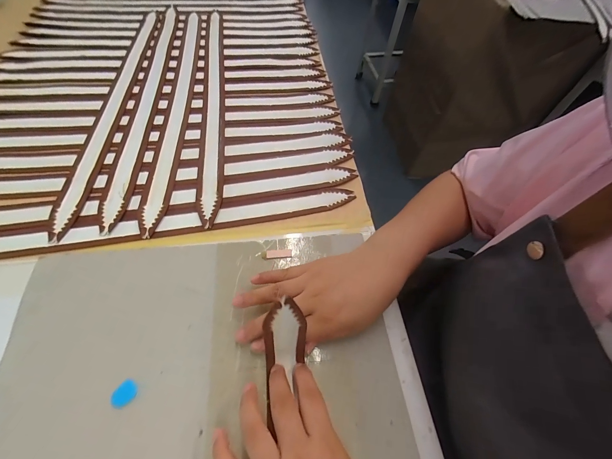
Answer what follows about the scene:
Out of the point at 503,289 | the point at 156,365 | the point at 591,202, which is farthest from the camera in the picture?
the point at 156,365

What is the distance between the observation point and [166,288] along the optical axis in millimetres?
302

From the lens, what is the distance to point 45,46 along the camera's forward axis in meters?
0.53

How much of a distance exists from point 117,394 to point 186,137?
0.33m

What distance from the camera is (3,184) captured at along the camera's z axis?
35.7 centimetres

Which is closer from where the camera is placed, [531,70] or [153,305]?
[153,305]

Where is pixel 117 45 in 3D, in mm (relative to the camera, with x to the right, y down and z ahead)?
(-363, -354, 545)

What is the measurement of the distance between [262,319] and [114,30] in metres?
0.68

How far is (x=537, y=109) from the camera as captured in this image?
117.0 cm

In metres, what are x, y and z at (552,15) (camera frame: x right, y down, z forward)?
(0.660, -0.575, 0.759)

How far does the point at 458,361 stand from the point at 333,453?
0.545ft

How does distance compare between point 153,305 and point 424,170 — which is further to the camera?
point 424,170

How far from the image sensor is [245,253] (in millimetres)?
333

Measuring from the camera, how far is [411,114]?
4.021ft

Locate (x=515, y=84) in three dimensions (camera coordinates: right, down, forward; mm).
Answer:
(758, -526, 1025)

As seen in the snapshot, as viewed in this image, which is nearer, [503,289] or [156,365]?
[503,289]

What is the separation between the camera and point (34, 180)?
1.187 ft

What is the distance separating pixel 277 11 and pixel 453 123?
82.0cm

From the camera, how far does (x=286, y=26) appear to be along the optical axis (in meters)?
0.61

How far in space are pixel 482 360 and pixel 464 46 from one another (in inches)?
40.11

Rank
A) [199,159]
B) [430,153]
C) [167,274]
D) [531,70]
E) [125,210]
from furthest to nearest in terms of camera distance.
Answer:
[430,153] > [531,70] > [199,159] > [125,210] > [167,274]

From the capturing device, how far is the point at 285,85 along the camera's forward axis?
19.93 inches

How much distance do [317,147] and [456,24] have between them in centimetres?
77.4
